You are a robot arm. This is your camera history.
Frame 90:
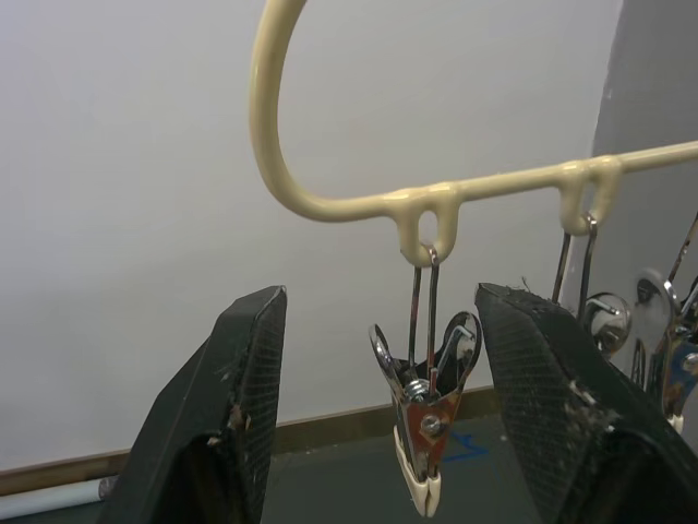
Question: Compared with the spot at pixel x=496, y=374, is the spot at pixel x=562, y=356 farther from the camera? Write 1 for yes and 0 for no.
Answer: 0

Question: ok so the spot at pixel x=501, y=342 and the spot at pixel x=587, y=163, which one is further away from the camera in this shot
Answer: The spot at pixel x=587, y=163

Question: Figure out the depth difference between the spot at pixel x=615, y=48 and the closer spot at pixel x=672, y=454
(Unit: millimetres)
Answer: ~690 millimeters

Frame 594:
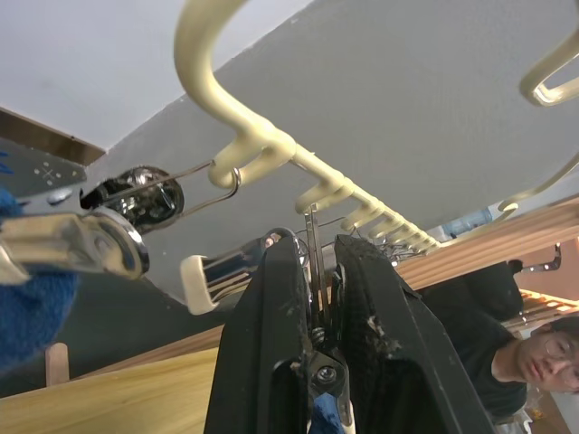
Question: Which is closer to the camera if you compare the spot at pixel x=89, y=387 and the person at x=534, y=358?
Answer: The spot at pixel x=89, y=387

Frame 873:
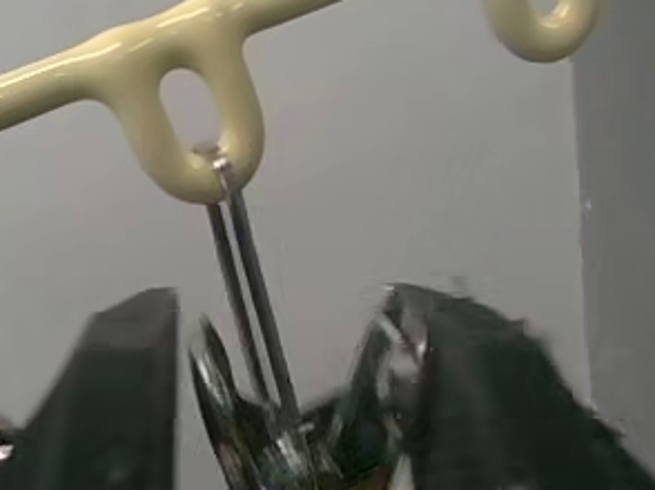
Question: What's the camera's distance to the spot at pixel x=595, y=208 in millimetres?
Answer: ~931 millimeters

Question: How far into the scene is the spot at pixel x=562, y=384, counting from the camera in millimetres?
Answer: ~84 millimeters

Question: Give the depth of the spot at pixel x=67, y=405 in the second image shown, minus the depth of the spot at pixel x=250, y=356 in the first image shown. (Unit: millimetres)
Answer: 182 millimeters

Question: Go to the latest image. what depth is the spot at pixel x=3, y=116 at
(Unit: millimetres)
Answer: ~105 millimeters

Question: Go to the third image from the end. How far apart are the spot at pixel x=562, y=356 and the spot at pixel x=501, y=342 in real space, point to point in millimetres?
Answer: ~24 millimeters

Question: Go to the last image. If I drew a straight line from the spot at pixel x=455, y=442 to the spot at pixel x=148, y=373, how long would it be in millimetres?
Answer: ~29 millimeters

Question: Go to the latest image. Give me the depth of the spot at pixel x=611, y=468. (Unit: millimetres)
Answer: ~74 millimeters

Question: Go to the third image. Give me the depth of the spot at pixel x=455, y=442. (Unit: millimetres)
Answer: ~81 millimeters

